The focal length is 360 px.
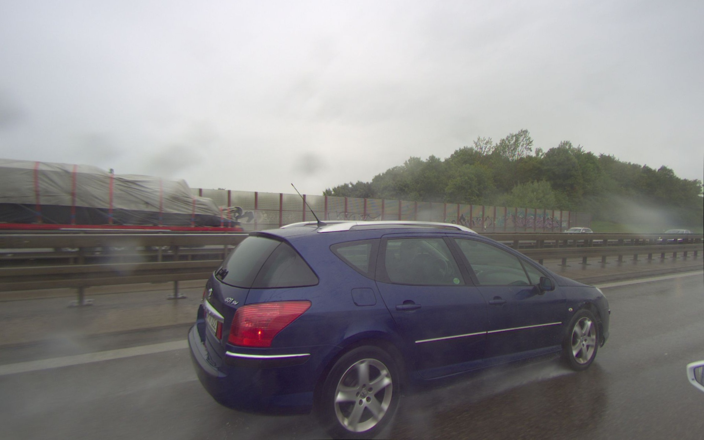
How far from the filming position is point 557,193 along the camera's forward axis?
65392mm

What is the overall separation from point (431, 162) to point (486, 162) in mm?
11811

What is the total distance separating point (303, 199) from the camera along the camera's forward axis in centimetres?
2994

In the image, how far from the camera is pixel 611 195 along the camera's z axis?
73226 millimetres

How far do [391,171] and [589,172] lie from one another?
38348 mm

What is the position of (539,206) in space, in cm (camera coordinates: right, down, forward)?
(2885, -243, 5639)

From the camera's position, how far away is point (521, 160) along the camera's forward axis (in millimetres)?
74077

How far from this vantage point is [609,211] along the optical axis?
70.2m

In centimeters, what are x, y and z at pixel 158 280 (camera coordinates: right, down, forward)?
(-732, 208, 1345)

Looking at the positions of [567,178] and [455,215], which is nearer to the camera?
[455,215]

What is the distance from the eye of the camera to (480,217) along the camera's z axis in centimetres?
4146

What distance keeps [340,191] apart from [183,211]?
54.1 m

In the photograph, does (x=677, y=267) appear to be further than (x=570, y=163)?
No

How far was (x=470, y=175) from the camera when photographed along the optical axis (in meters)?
53.5

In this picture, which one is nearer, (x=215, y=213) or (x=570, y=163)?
(x=215, y=213)

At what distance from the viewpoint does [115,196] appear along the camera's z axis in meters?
12.6

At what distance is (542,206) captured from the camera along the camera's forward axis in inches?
2294

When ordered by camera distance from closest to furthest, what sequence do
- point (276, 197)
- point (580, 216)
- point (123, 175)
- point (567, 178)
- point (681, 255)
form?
point (123, 175), point (681, 255), point (276, 197), point (580, 216), point (567, 178)

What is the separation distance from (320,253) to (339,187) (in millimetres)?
76226

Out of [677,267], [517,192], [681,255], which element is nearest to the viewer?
[677,267]

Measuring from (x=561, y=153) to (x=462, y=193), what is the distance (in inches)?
1116

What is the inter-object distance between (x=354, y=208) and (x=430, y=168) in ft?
124

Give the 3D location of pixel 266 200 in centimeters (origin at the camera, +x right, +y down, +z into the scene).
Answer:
(-696, -170, 2858)
